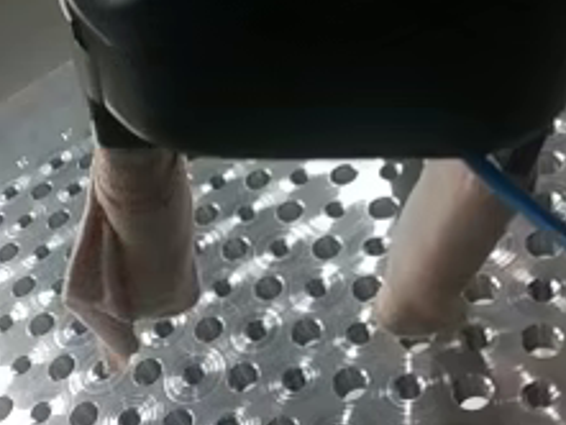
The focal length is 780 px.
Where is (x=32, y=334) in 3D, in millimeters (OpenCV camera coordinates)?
(-75, 36, 230)

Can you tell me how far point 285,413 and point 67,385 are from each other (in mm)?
65

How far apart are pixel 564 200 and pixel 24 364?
0.510 feet

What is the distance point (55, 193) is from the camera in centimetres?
27.2

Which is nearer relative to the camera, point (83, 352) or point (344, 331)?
point (344, 331)

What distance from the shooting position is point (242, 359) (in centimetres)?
20.0

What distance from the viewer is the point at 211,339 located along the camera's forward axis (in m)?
0.208

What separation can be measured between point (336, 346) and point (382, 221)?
4.2 centimetres

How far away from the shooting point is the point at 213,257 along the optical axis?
0.749ft

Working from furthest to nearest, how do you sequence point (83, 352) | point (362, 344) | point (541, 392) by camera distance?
point (83, 352)
point (362, 344)
point (541, 392)

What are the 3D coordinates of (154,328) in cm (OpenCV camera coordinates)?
(-3.6, 3.3, 21.6)

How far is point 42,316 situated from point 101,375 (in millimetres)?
35

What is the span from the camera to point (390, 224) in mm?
217

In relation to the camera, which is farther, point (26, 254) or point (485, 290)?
point (26, 254)

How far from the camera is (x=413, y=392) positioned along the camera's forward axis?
180 mm

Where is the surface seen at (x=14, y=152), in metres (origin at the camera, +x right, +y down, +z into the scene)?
(-0.104, -0.023, 0.298)

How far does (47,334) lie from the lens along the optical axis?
228mm

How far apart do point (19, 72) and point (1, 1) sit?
0.407 metres

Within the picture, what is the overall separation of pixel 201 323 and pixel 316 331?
1.34 inches

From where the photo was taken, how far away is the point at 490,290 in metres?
0.192

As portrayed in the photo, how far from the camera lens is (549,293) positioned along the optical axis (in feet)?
0.613

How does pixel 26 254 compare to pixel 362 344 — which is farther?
pixel 26 254

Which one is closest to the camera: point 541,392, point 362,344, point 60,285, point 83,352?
point 541,392
